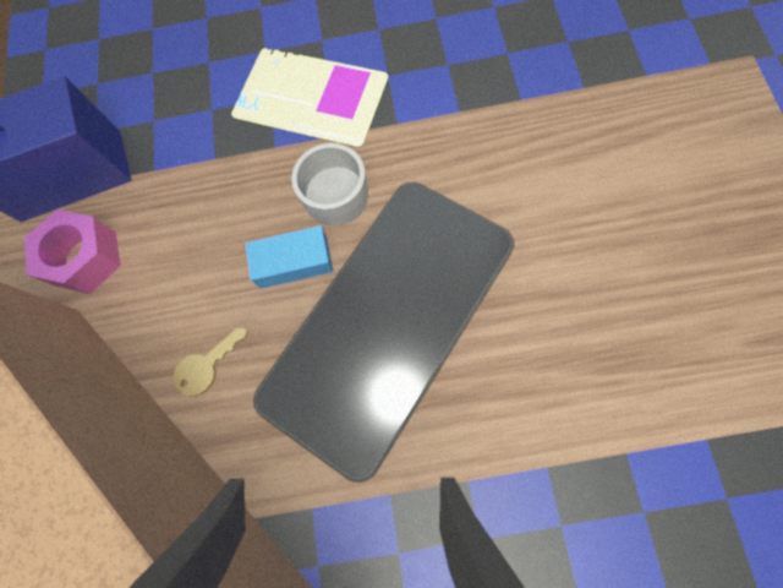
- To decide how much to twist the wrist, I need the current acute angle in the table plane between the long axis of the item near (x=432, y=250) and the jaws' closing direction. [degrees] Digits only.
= 57
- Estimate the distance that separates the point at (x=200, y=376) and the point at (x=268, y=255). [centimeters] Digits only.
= 7
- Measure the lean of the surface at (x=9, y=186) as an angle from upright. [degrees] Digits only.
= 0
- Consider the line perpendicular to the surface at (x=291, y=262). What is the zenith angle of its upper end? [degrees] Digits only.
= 1
